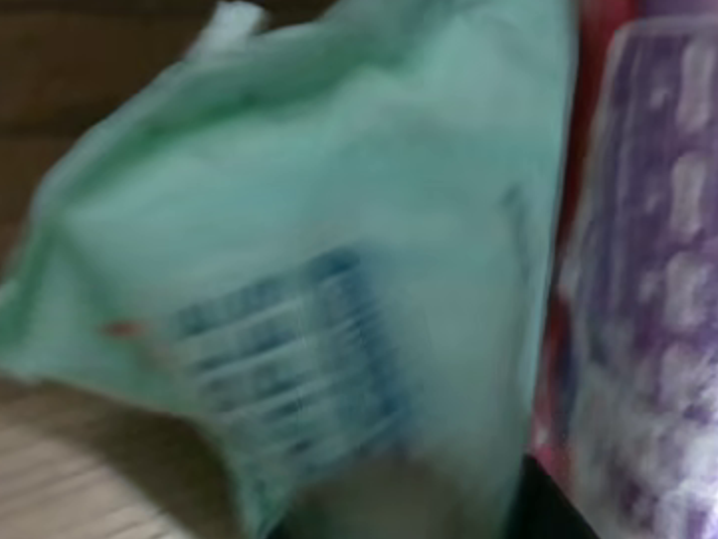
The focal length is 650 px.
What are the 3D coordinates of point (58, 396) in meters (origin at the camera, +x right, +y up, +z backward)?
(-0.045, -0.019, -0.102)

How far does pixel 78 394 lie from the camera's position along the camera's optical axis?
0.102 m

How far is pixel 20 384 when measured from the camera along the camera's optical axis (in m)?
0.100

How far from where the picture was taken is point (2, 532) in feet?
0.352

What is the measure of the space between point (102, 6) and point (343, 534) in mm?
71

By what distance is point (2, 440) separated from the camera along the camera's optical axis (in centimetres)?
10.2

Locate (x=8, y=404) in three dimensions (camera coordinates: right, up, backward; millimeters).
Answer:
(-51, -20, -100)

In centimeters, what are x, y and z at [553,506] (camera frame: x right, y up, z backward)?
(2.3, -2.7, -7.3)

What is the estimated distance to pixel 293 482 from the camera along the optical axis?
7.5 cm

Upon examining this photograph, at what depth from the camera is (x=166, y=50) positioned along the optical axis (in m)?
0.088

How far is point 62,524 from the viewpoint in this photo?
10.9 centimetres

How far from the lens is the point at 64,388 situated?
0.332 feet

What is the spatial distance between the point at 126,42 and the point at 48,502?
7.2 centimetres

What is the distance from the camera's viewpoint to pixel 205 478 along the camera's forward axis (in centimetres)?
11.2
